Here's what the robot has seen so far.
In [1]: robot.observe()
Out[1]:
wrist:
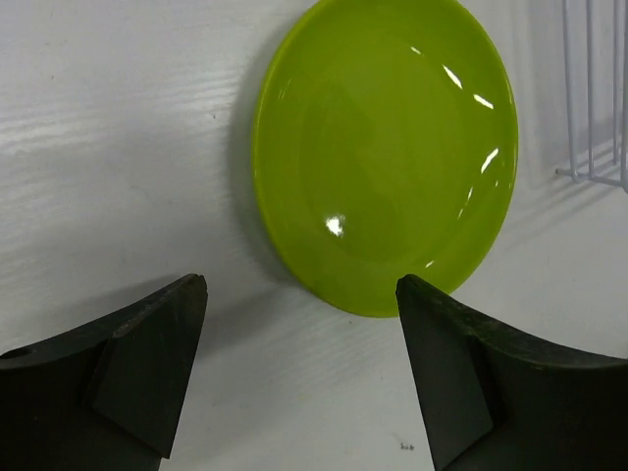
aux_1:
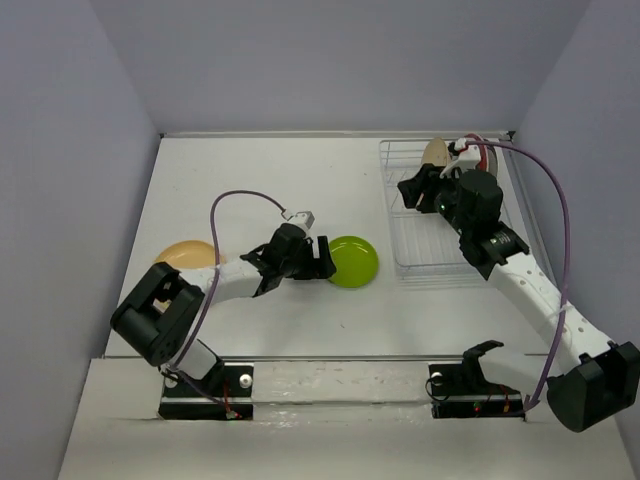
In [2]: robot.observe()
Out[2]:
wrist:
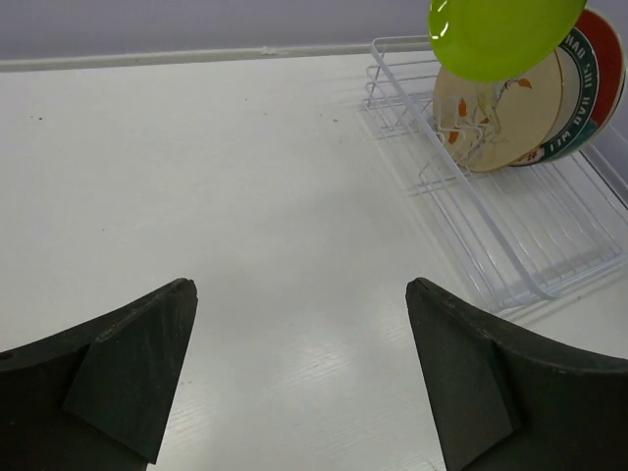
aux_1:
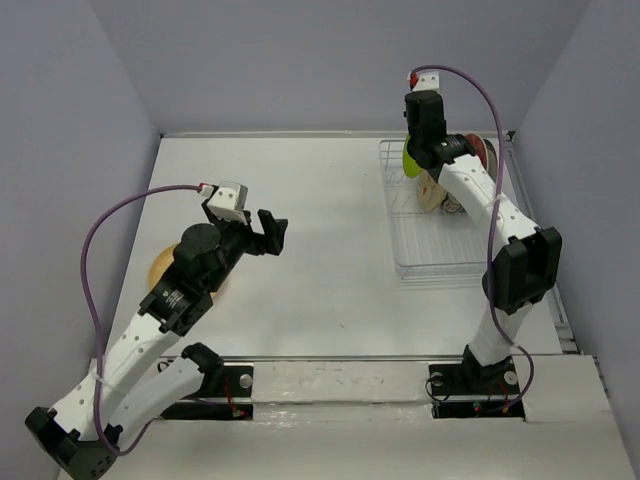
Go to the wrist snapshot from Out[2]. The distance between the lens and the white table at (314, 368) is 40.5 centimeters.
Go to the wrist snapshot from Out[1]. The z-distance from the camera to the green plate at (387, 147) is 18.8 centimeters.
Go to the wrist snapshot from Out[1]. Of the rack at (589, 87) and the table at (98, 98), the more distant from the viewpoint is the rack.
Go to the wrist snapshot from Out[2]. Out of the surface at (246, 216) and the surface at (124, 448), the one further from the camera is the surface at (246, 216).
